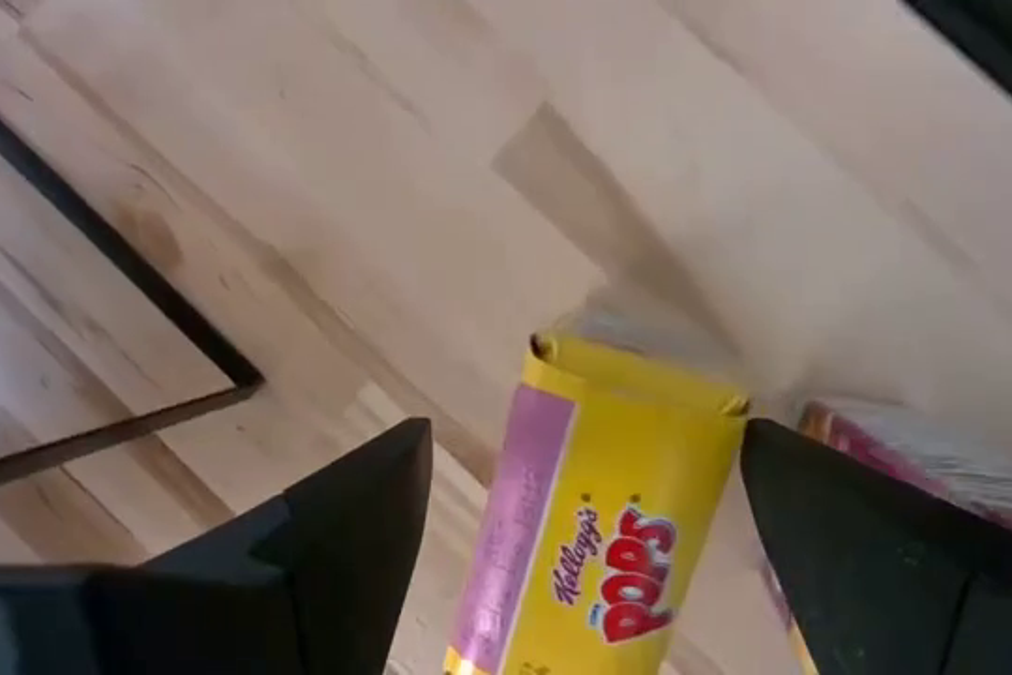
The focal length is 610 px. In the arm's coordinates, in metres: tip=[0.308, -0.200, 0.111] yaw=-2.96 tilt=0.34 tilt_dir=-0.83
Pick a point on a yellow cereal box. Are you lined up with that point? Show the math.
Yellow cereal box: at (615, 516)
Spot straight below the gripper: (596, 446)
Offset right in the picture ≈ 0.004 m
Offset up in the picture ≈ -0.013 m
Picture right, in the arm's axes = (cos(yaw), sin(yaw)) = (cos(-2.96), sin(-2.96)) = (-0.984, -0.181)
Picture up, in the arm's axes = (-sin(yaw), cos(yaw)) = (0.181, -0.984)
Move = offset right × picture right + offset up × picture up = 0.004 × (-0.984, -0.181) + (-0.013) × (0.181, -0.984) = (-0.006, 0.012) m
Goal = tip + move = (0.308, -0.200) + (-0.006, 0.012) = (0.302, -0.188) m
Distance to move = √((-0.006)² + 0.012²) = 0.013 m
Lined up (within 0.02 m)? 0.013 < 0.02, so yes
